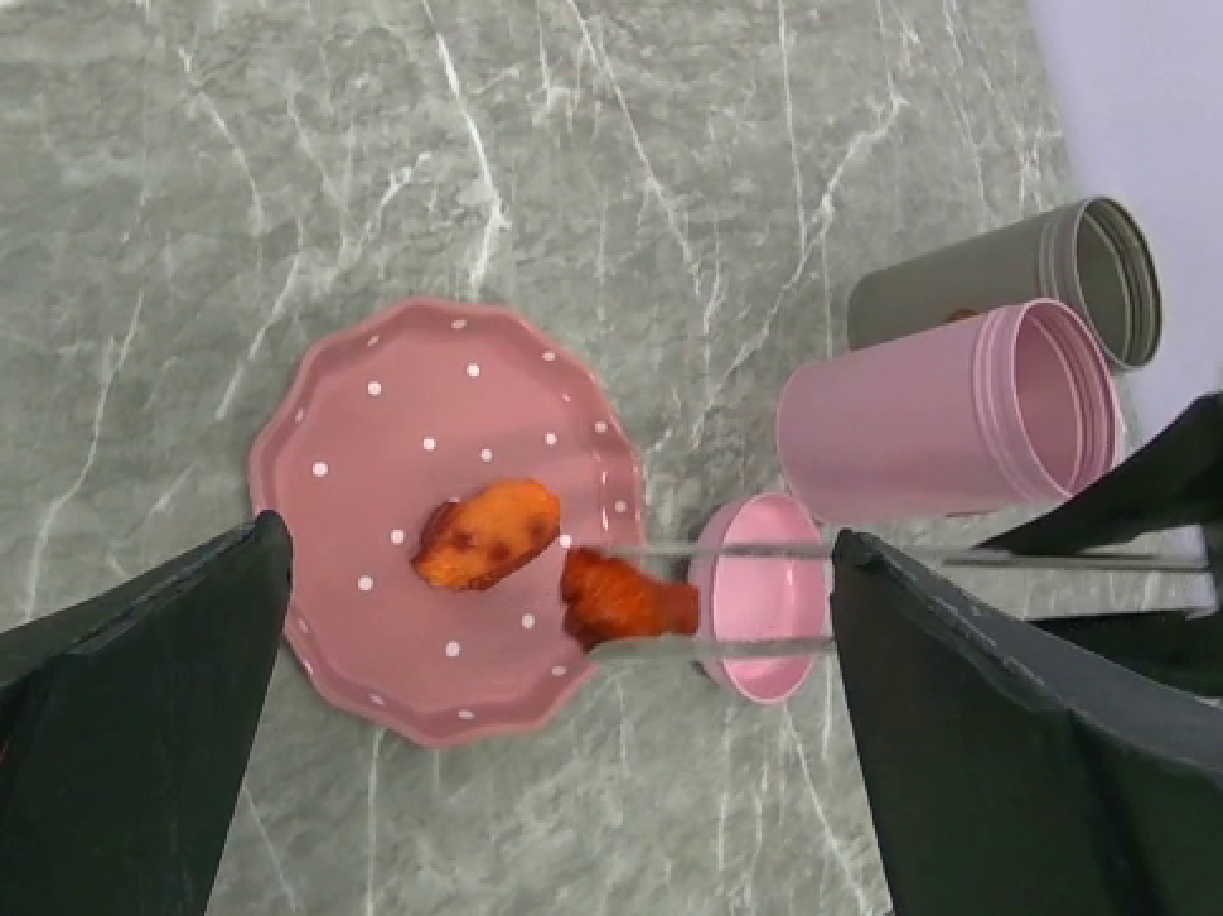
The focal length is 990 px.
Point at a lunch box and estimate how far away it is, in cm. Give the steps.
Location: (944, 412)
Edge pixels: (780, 462), (1116, 385)
Apparent size = sqrt((1116 - 780)^2 + (462 - 385)^2) = 345 px
Physical size ≈ 18.8 cm
Depth = focal length * physical size / apparent size = 990 * 18.8 / 345 = 53.9 cm
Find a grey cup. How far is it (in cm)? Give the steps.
Location: (1040, 281)
Edge pixels: (898, 264), (1159, 289)
Apparent size = sqrt((1159 - 898)^2 + (289 - 264)^2) = 262 px
Physical size ≈ 15.4 cm
Depth = focal length * physical size / apparent size = 990 * 15.4 / 262 = 58.2 cm
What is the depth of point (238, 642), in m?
0.131
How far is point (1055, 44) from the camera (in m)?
0.906
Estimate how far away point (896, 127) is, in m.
0.727
